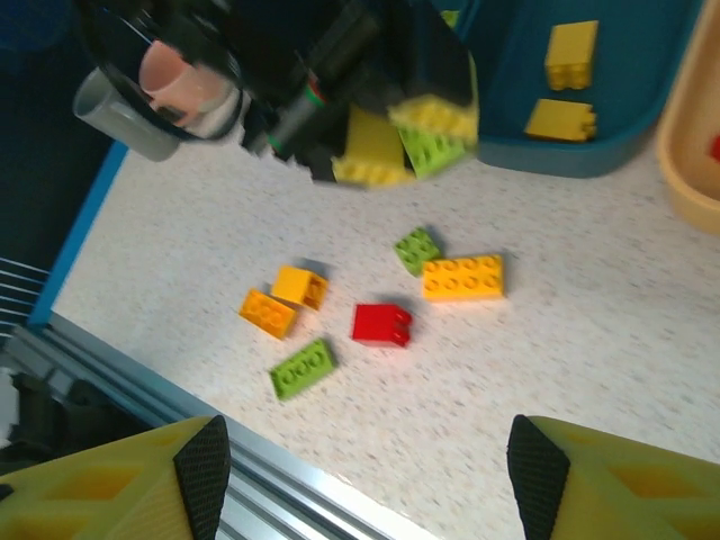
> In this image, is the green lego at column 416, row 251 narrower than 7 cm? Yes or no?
Yes.
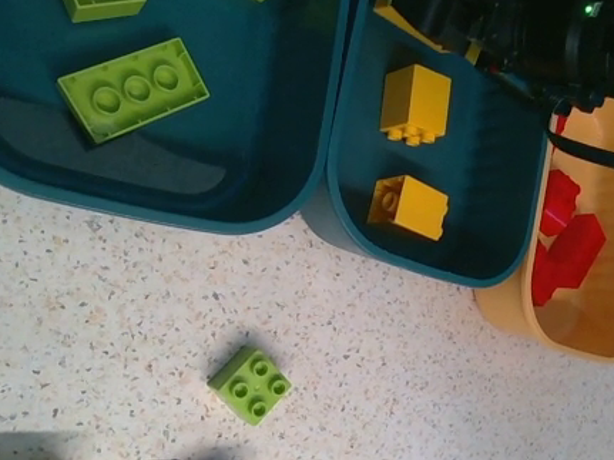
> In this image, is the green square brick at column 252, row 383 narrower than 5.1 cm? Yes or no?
Yes.
